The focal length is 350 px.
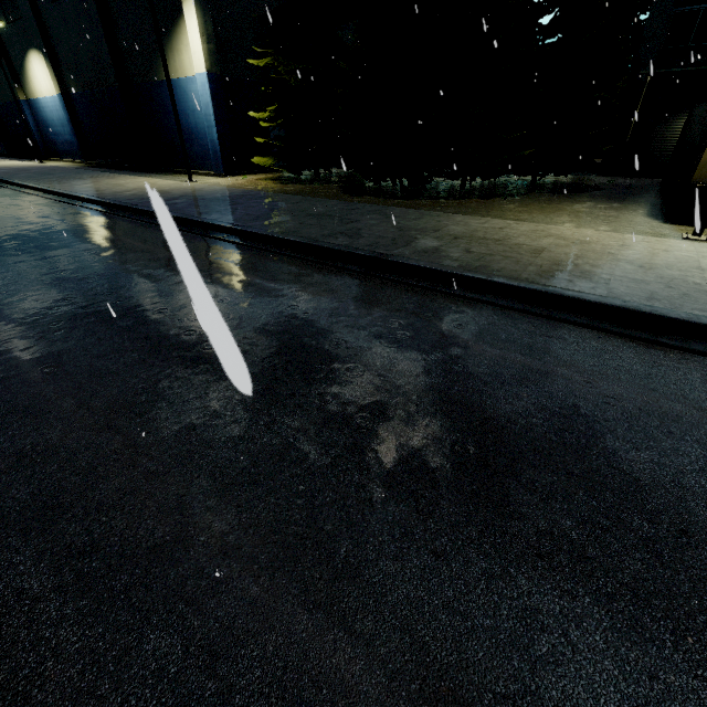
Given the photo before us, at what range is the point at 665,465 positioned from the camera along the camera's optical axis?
10.1 ft

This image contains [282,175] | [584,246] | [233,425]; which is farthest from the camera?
[282,175]

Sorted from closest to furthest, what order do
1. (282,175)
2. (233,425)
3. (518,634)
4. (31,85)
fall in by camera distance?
(518,634), (233,425), (282,175), (31,85)

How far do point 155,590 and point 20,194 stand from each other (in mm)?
22523

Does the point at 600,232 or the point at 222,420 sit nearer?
the point at 222,420

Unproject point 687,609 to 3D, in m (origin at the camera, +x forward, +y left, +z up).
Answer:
(2.16, -2.04, -1.56)

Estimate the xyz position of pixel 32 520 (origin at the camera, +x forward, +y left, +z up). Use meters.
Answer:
(2.67, 2.42, -1.26)

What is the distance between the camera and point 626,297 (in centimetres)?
554

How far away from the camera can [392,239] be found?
28.3 feet

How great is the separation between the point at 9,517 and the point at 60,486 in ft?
1.11

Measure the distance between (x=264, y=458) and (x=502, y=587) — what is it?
2042 millimetres

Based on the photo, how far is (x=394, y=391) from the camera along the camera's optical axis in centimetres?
398

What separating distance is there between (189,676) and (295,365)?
3003mm

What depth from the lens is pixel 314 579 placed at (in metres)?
2.31

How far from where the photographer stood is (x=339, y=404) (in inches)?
149

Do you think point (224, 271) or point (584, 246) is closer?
point (224, 271)

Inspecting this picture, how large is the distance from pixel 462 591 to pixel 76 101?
42641 millimetres

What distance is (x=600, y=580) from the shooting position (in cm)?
230

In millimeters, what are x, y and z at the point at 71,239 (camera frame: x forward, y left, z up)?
(9789, 7816, 3166)

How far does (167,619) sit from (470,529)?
2.05 m

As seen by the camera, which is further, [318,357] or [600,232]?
[600,232]

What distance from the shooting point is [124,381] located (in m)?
4.16

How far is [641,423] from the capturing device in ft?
11.6
